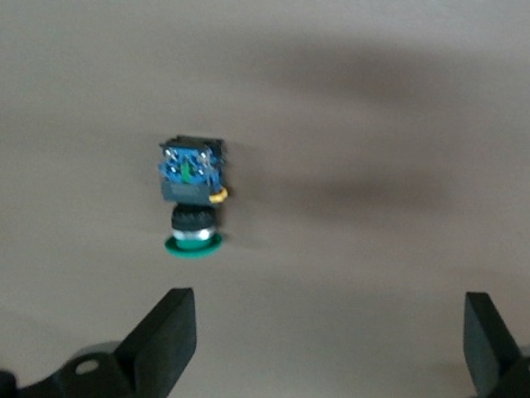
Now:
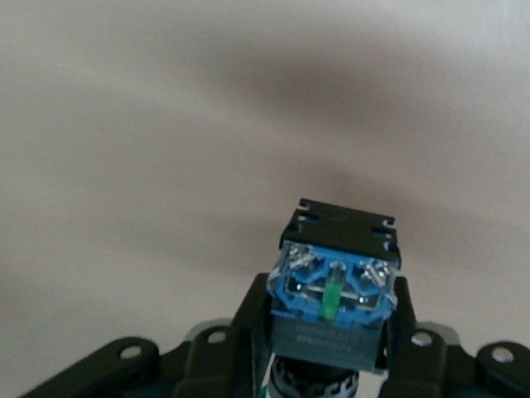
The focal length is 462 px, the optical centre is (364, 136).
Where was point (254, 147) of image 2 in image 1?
[102, 80]
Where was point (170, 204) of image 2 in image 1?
[59, 132]
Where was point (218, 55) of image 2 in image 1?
[60, 20]
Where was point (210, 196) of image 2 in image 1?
[84, 120]
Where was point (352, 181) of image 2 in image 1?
[171, 90]
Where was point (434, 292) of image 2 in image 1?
[250, 160]
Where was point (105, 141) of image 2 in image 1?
[5, 96]
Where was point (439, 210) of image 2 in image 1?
[234, 99]
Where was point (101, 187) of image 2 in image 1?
[12, 129]
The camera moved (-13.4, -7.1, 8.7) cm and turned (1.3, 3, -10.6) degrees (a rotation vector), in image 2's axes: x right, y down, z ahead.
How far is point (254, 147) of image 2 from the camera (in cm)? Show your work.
Same point in image 1: (102, 80)
Lens distortion: small
Corrected for the turn = (102, 80) rotated by (-1.3, -3, 10.6) degrees = (85, 38)
Disparity in x = 85 - 254 = -169 px
Pixels from centre = 85 - 364 = -279 px
Depth = (focal length * move right - pixels from centre * move ahead) / disparity = (462 * (-13.4) - (-279) * 8.7) / (-169) = (-6190.8 - (-2427.3)) / (-169) = -3763.5 / (-169) = 22.3 cm
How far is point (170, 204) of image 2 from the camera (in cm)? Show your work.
Same point in image 1: (59, 132)
Lens distortion: small
Corrected for the turn = (59, 132) rotated by (-1.3, -3, 10.6) degrees = (29, 82)
Disparity in x = 29 - 170 = -141 px
Pixels from centre = 29 - 364 = -335 px
Depth = (focal length * move right - pixels from centre * move ahead) / disparity = (462 * (-13.4) - (-335) * 8.7) / (-141) = (-6190.8 - (-2914.5)) / (-141) = -3276.3 / (-141) = 23.2 cm
